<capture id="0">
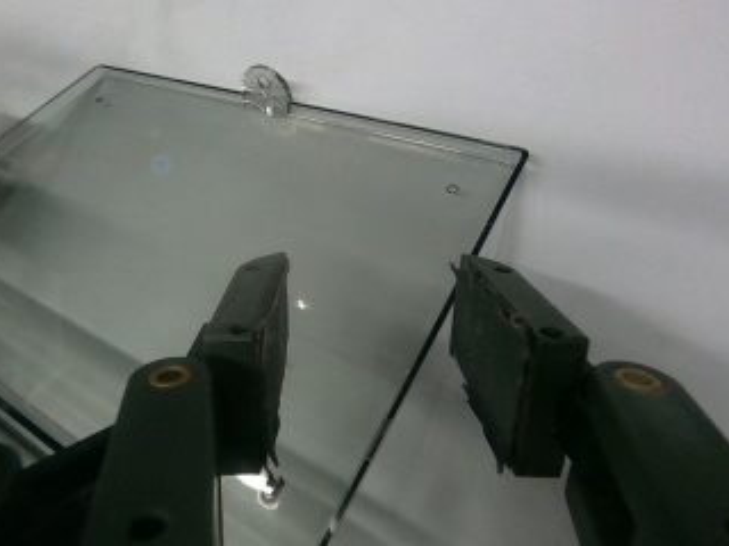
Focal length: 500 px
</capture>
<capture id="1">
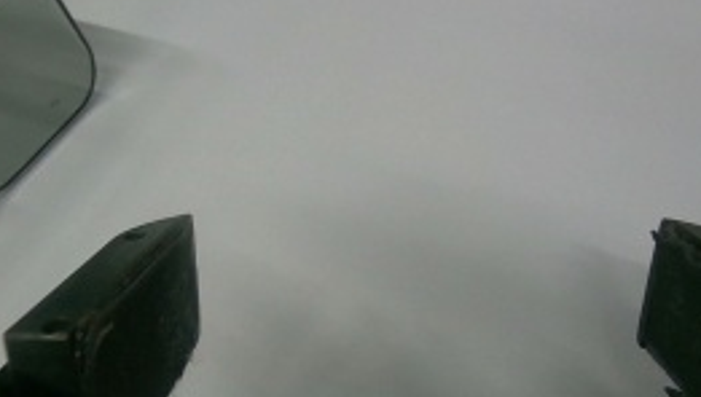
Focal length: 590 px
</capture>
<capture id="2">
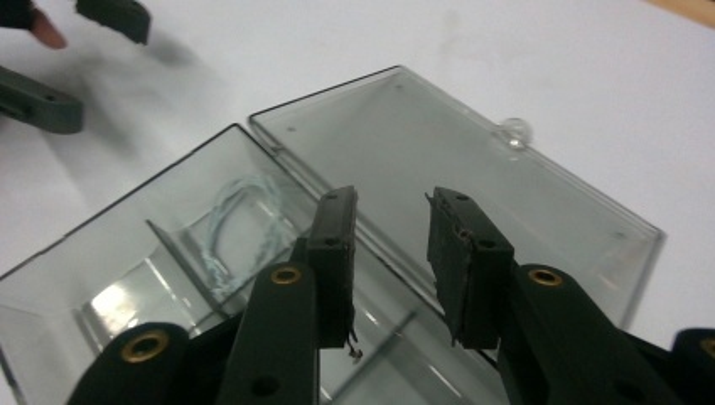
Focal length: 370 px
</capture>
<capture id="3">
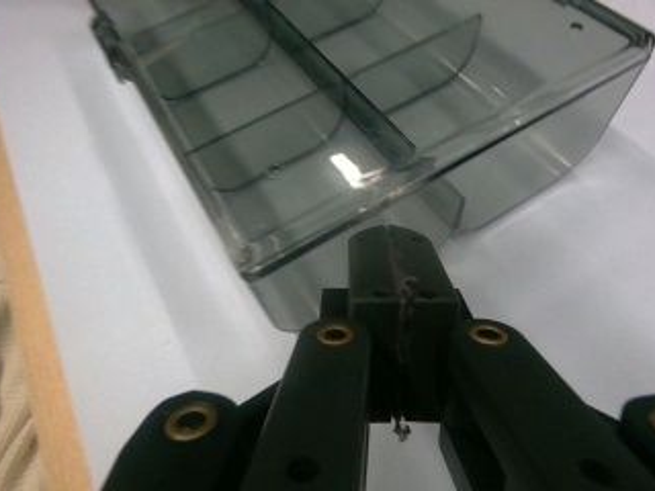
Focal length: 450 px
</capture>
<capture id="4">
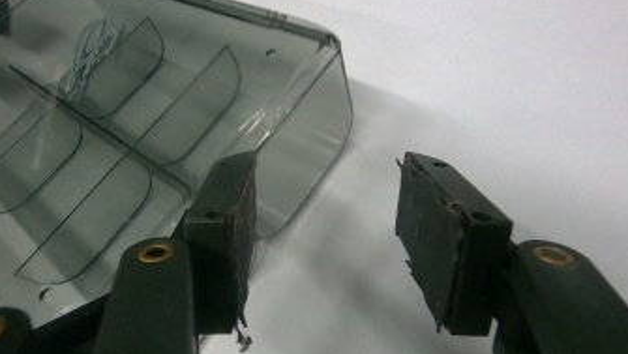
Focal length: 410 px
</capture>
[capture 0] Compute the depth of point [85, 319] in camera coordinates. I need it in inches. The camera is 6.4 inches from point [85, 319].
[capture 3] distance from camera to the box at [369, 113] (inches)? 6.7 inches from the camera.
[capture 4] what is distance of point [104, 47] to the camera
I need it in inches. Looks like 9.2 inches.
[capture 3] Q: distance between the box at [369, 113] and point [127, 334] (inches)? approx 4.5 inches
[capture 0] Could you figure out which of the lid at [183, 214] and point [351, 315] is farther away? The more distant is the lid at [183, 214].
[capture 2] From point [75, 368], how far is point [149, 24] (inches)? Straight line: 7.7 inches.
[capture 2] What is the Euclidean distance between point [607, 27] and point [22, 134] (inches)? Best guess: 16.6 inches.
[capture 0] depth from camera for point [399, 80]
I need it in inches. I'd say 6.5 inches.
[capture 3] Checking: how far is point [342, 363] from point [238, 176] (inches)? 4.5 inches
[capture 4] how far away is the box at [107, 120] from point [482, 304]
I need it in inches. I get 7.6 inches.
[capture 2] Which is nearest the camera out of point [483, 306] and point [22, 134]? Closer: point [483, 306]
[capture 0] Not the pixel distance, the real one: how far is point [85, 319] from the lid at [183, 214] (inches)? Around 1.9 inches, point to point.
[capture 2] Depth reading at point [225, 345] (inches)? About 2.5 inches.
